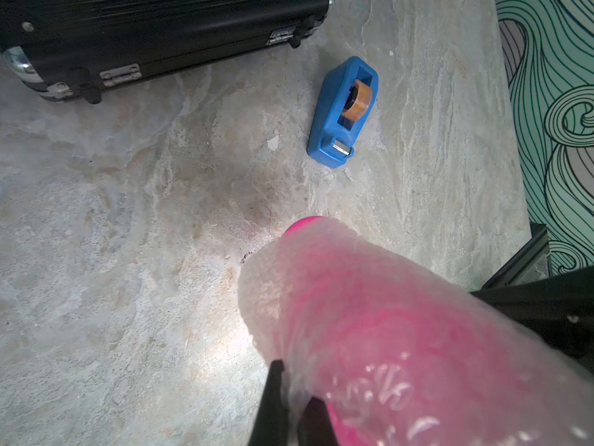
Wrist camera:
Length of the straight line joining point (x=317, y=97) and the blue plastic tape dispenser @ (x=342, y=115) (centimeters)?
4.9 cm
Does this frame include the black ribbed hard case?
yep
